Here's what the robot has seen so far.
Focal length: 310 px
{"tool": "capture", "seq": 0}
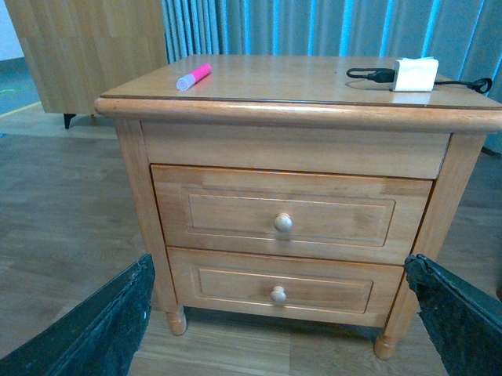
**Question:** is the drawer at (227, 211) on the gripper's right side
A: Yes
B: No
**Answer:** B

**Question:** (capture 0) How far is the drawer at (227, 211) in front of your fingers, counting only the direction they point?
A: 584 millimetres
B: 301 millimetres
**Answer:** B

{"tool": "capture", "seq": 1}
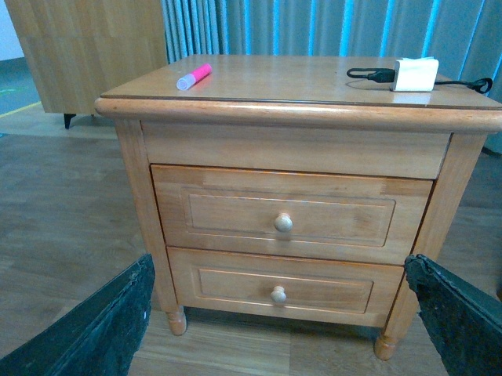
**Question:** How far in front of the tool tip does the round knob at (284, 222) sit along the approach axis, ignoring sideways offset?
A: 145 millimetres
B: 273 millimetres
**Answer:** B

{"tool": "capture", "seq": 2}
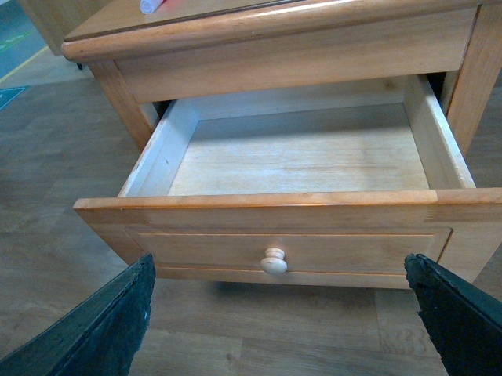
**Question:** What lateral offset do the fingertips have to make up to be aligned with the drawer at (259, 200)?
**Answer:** Left by 2 millimetres.

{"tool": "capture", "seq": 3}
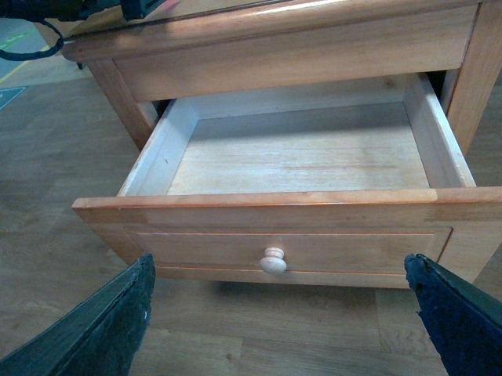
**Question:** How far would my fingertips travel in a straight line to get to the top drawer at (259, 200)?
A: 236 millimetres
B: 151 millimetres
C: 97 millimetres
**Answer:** B

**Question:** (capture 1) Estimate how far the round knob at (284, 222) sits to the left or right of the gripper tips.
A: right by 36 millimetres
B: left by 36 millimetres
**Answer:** A

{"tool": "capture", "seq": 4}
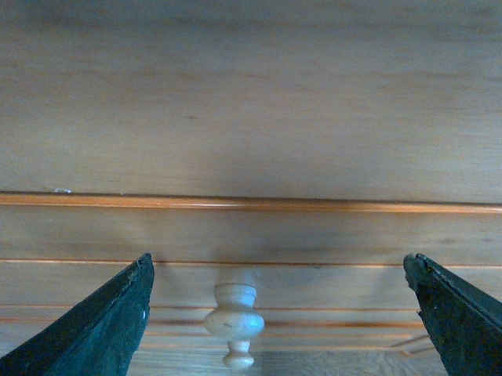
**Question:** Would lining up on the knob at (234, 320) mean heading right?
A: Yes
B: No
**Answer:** B

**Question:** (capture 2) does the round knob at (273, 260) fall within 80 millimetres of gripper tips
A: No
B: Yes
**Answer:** A

